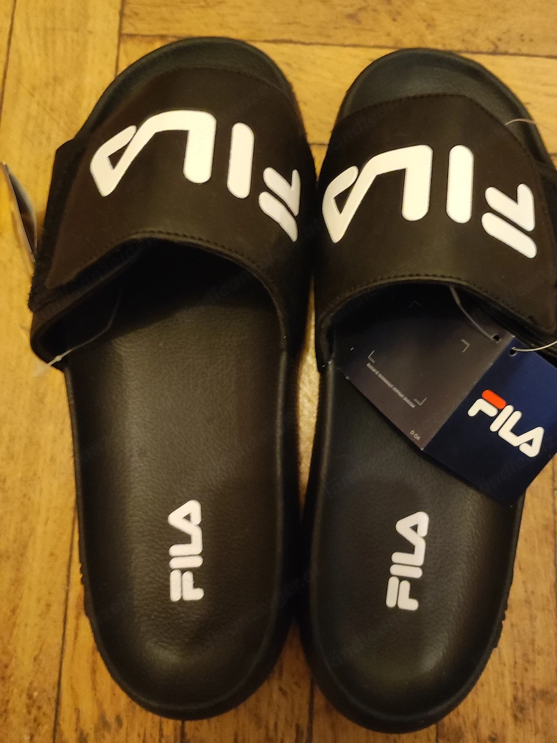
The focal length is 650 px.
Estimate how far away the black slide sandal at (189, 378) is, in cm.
24.7
